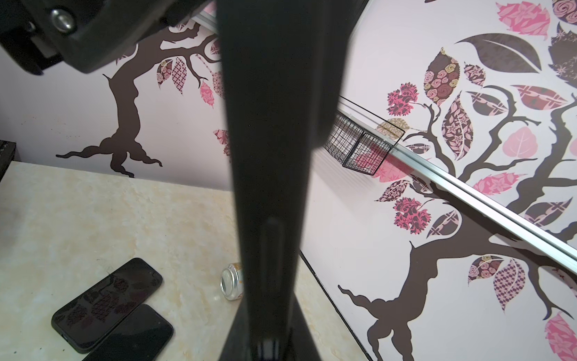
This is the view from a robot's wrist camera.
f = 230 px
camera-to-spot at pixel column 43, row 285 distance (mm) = 331
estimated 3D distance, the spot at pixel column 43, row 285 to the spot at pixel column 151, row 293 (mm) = 153
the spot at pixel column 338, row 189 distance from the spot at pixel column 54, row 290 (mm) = 684
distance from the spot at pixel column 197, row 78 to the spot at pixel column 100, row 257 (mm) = 473
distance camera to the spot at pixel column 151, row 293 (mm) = 409
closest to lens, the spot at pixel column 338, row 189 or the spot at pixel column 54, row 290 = spot at pixel column 54, row 290
